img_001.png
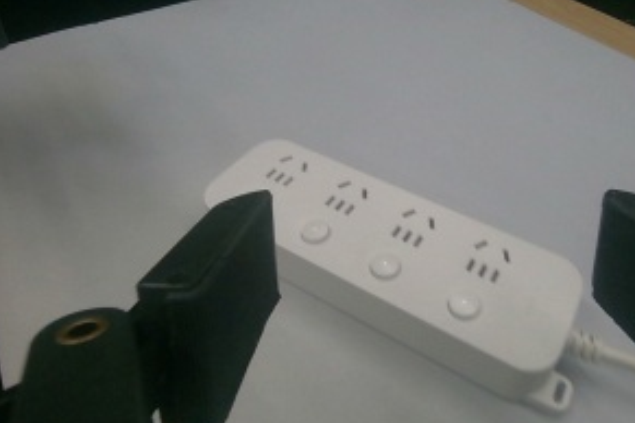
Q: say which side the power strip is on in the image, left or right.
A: right
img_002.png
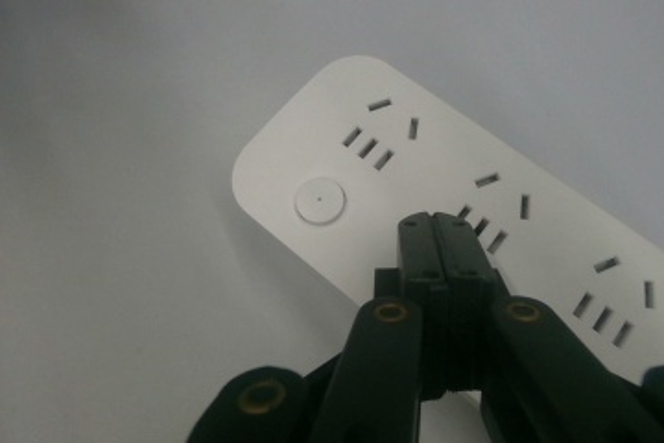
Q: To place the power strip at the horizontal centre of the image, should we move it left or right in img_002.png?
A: left
